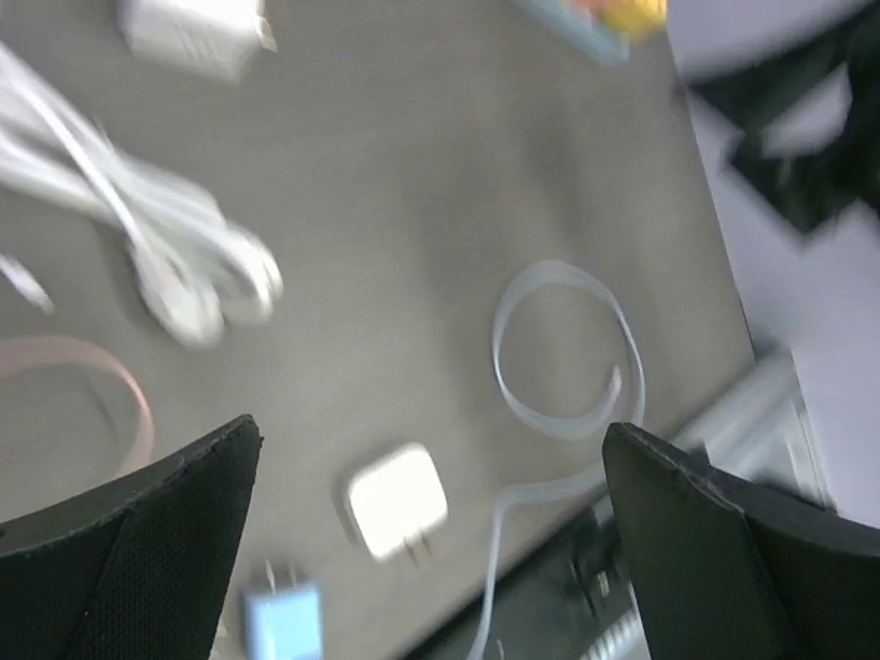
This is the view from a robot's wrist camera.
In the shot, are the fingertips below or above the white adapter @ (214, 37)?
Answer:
below
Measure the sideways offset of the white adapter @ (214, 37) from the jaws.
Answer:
12.8 centimeters to the left
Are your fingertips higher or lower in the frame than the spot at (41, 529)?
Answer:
higher
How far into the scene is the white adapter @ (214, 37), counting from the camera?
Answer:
32.6 centimeters
